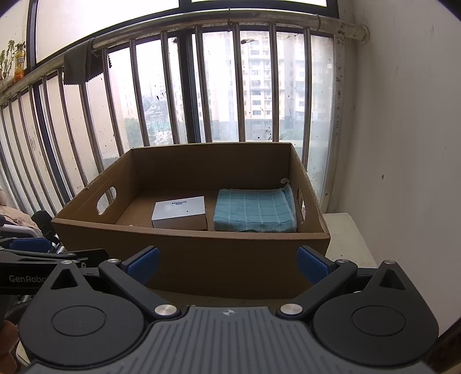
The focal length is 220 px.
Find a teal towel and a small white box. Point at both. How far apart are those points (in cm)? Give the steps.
Teal towel: pixel (260, 211), depth ≈ 40.3 cm
Small white box: pixel (181, 213), depth ≈ 37.7 cm
Gap in the image plane ≈ 14.3 cm
Depth gap = 40.3 - 37.7 = 2.6 cm
Total distance = √(gap in the image plane² + depth gap²) = √(14.3² + 2.6²) = 14.5 cm
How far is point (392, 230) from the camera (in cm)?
51.2
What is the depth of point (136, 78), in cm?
62.2
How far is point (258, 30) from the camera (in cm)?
54.7
